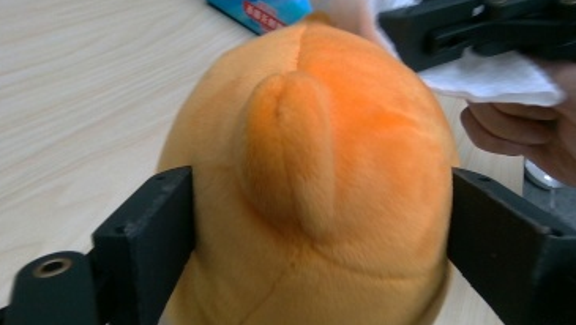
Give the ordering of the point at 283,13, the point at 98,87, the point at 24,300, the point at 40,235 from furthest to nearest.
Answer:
1. the point at 283,13
2. the point at 98,87
3. the point at 40,235
4. the point at 24,300

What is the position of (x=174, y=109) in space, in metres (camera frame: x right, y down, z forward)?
(-0.084, -0.039, 0.253)

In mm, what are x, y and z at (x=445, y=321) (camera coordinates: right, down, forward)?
(88, 88, 189)

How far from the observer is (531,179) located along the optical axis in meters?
1.40

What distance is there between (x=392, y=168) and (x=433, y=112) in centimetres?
2.2

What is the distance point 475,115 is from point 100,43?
0.955ft

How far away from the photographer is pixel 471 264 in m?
0.08

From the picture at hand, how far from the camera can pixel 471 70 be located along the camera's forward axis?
13.0 centimetres

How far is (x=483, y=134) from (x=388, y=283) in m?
0.16

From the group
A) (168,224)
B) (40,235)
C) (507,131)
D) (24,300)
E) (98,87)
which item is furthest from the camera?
(98,87)

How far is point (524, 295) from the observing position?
6.9 centimetres

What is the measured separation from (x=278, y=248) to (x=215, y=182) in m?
0.02

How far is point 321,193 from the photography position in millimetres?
71

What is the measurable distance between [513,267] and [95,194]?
7.70 inches

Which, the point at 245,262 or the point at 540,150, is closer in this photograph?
the point at 245,262

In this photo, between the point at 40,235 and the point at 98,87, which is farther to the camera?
the point at 98,87

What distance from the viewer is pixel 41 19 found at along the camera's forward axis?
29.1cm

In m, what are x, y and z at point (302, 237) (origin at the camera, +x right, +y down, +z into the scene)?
(0.003, 0.016, 0.072)

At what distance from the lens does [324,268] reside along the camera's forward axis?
7.2cm

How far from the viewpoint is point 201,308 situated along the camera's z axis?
0.09m

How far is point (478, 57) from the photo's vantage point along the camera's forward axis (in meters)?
0.13

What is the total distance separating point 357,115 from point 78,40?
296mm

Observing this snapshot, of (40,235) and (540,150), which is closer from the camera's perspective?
(40,235)
